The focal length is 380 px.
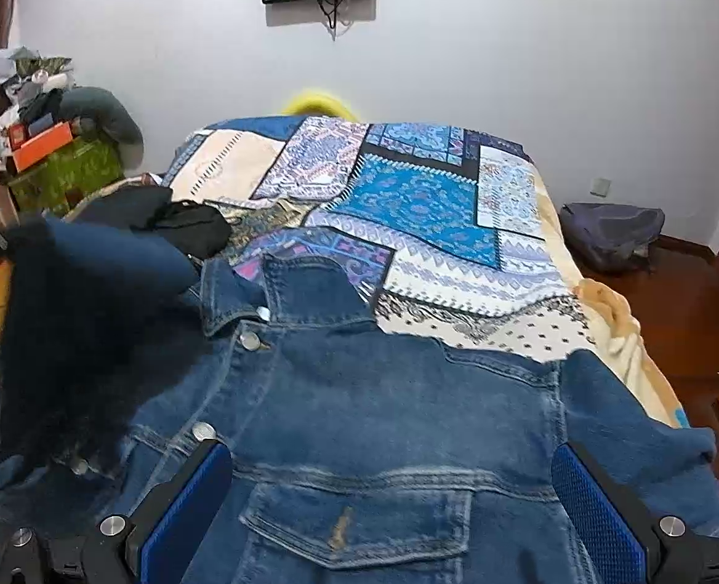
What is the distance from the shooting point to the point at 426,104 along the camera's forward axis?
1.353 m

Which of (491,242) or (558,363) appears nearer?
(558,363)

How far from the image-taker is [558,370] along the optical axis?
0.845 ft

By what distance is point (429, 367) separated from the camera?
30.5 cm

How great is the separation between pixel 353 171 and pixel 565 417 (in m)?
0.570

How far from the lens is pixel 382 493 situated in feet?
0.650

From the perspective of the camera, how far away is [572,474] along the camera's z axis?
0.287 feet

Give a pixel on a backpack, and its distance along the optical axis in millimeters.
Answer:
(609,234), 1218 millimeters

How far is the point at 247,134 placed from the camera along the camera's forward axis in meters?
0.741

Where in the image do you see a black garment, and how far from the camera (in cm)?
(185,226), 54.2 cm

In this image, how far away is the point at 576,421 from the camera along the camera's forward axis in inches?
8.09

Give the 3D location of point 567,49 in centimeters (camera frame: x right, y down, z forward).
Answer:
(75.7, -97.1, 108.6)

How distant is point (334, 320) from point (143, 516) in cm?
27.6

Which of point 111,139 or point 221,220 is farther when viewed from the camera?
point 111,139

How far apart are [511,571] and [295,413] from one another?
19.1cm

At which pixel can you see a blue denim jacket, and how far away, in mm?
(376, 423), 260 mm

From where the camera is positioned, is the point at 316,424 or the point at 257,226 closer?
the point at 316,424

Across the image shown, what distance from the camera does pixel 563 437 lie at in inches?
7.83

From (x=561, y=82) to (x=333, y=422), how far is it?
60.32 inches

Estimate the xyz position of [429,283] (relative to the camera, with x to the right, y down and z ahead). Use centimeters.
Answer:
(8.2, -1.1, 44.5)
